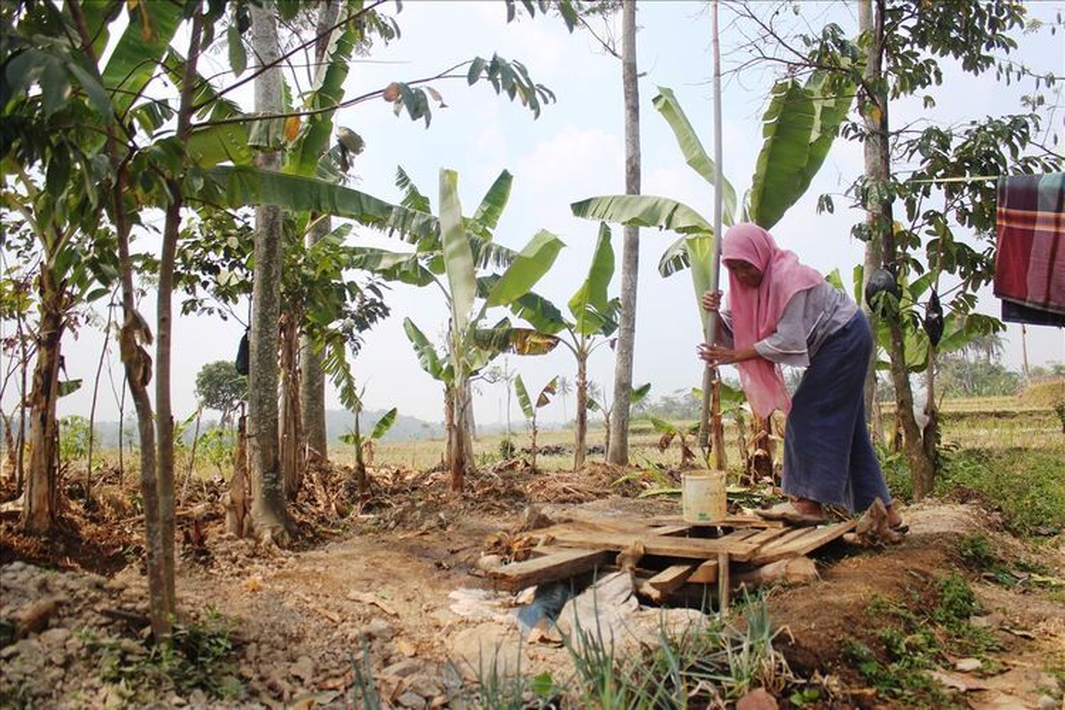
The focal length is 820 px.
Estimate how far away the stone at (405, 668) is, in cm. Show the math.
Endpoints: (385, 674), (422, 661)
Actual size: about 15.7 cm
Apparent size = sqrt((422 - 385)^2 + (674 - 661)^2) = 39 px
Distance from the camera = focal length * actual size / apparent size = 820 * 15.7 / 39 = 330.1 cm
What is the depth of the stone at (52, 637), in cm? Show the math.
Endpoints: (39, 636), (69, 636)
Actual size: about 10.8 cm
Apparent size = 69 - 39 = 30 px
Distance from the camera = focal length * actual size / apparent size = 820 * 10.8 / 30 = 295.2 cm
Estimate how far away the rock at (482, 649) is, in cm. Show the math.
Endpoints: (449, 649), (523, 649)
Actual size: about 32.0 cm
Apparent size = 523 - 449 = 74 px
Distance from the camera = focal length * actual size / apparent size = 820 * 32.0 / 74 = 354.6 cm
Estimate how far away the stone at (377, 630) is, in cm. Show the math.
Endpoints: (360, 630), (394, 630)
Actual size: about 15.6 cm
Apparent size = 394 - 360 = 34 px
Distance from the camera = focal length * actual size / apparent size = 820 * 15.6 / 34 = 376.2 cm
